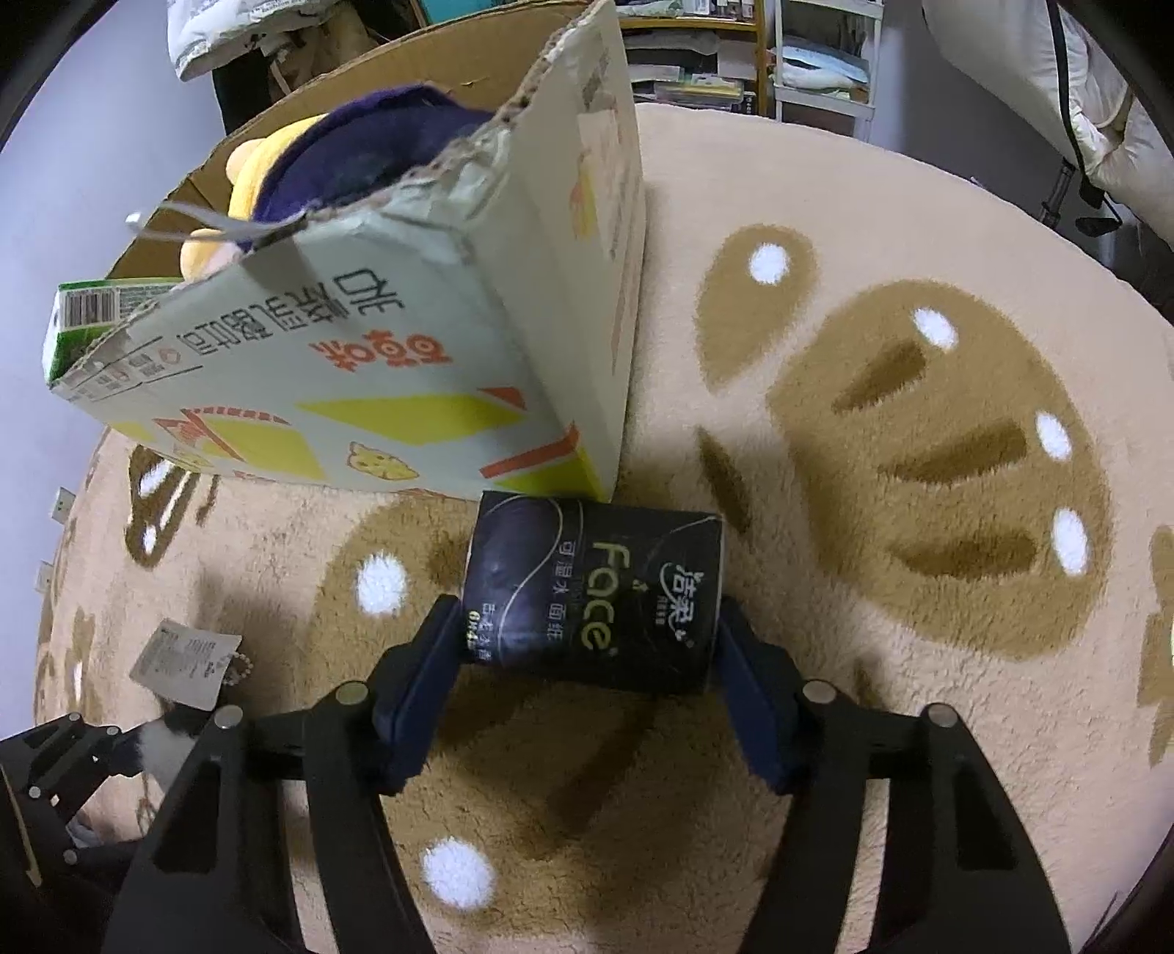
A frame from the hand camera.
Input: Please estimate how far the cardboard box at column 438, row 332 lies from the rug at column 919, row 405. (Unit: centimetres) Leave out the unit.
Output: 15.4
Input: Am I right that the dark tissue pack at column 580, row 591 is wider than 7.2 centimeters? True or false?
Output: False
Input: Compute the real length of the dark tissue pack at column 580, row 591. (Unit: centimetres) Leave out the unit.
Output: 6.3
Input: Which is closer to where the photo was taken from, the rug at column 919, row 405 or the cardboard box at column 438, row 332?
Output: cardboard box
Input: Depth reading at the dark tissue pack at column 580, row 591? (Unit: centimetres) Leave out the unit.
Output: 10.7
